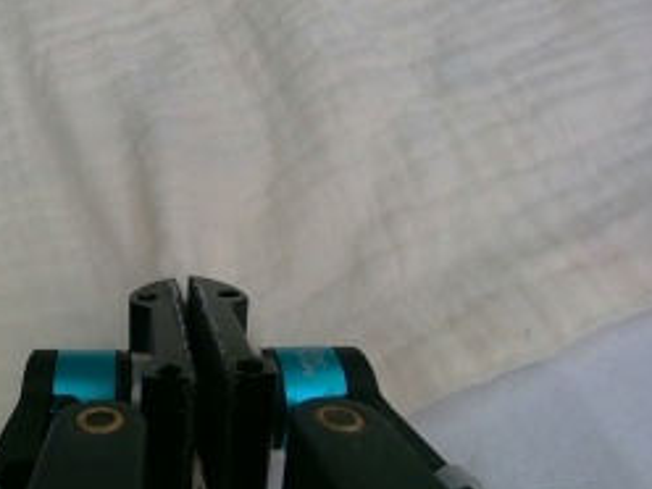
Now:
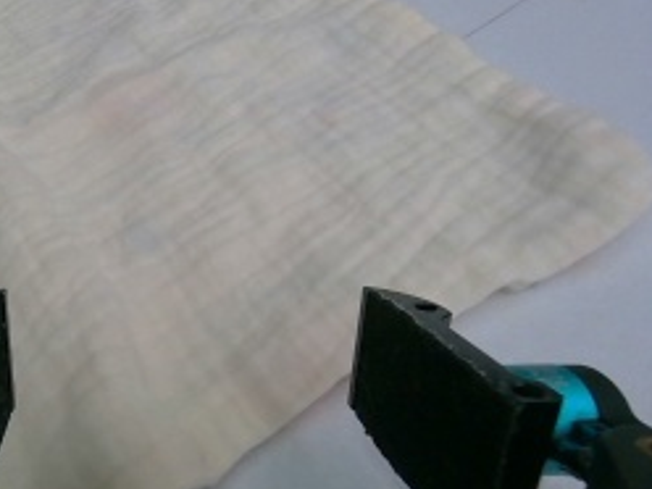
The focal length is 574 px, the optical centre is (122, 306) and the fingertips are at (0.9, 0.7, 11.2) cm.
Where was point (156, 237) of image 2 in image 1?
[481, 71]
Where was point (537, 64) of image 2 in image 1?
out of view
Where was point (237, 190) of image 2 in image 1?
[593, 35]
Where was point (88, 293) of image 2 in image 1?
[393, 120]
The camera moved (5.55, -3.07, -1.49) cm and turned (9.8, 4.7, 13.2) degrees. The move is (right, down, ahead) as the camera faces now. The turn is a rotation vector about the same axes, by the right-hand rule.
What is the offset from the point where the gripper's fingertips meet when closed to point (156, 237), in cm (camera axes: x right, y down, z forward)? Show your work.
Match in image 1: (481, 71)
Lens distortion: small
Without the rotation = (481, 71) rotated by (-9.8, -4.7, -13.2) degrees = (355, 124)
Parallax in x = 355 - 156 = 199 px
Pixels from centre = 355 - 122 = 233 px
Depth = (focal length * move right - pixels from centre * move ahead) / parallax = (574 * 5.55 - 233 * (-1.49)) / 199 = (3185.7 - (-347.17)) / 199 = 3532.87 / 199 = 17.8 cm
Right of the camera = (x - centre x) * depth / focal length = (156 - 122) * 17.8 / 574 = 1.1 cm
Down from the camera = (y - centre y) * depth / focal length = (237 - 306) * 17.8 / 574 = -2.1 cm
From the fingertips = (right, down, depth) - fingertips = (1.1, -2.1, 17.8) - (0.9, 0.7, 11.2) = (0.2, -2.8, 6.6) cm
Between the fingers? no
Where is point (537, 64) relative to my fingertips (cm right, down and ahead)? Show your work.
Match in image 1: out of view, so can't triangulate
Depth by eye ≈ 19.5 cm
Right of the camera ≈ 14.3 cm
Down from the camera ≈ -8.3 cm
From the fingertips = (right, down, depth) - fingertips = (14.3, -8.3, 19.5) - (0.9, 0.7, 11.2) = (13.4, -9.0, 8.3) cm
Between the fingers? no
